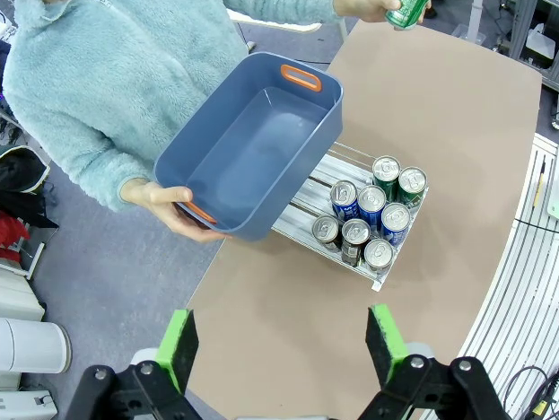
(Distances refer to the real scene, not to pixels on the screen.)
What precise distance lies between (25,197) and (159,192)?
2302 millimetres

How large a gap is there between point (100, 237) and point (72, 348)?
87.7 cm

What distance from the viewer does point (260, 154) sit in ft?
1.87

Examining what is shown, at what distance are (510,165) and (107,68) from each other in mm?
883

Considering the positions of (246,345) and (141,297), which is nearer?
(246,345)

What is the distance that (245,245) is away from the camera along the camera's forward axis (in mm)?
761

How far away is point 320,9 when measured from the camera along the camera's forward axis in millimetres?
544

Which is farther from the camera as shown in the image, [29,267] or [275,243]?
[29,267]

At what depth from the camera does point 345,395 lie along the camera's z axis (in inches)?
23.27

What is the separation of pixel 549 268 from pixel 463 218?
0.34 m

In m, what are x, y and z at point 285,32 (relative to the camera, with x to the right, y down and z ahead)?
(0.045, -1.352, 2.209)

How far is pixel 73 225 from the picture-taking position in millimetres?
2229

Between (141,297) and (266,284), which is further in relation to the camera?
(141,297)

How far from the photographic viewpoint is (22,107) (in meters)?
0.44

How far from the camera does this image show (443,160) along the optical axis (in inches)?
26.72

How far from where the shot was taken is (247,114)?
606 mm

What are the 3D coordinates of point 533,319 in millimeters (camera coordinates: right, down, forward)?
(650, 281, 607)

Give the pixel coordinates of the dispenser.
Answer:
(303,196)
